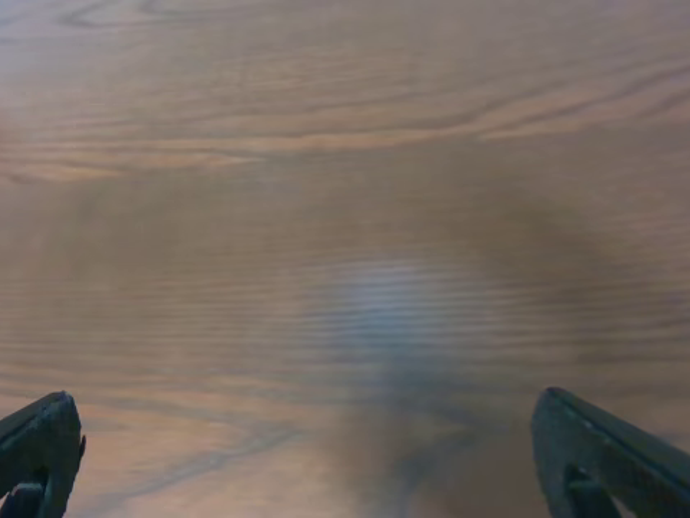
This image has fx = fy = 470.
The distance between the lens and point [623, 76] is 320 millimetres.
The range from the camera to point [559, 101] is 315 millimetres.
The straight-line distance between point [173, 180] and point [561, 453] is 291 millimetres.
From the lens, point [689, 410] is about 208 millimetres away.
The camera is separated from point [561, 453] by 86 millimetres.
The real-world distance between point [522, 92] and point [623, 76] is approximately 63 millimetres.
Point [516, 384] lies at roughly 220 millimetres from the camera.
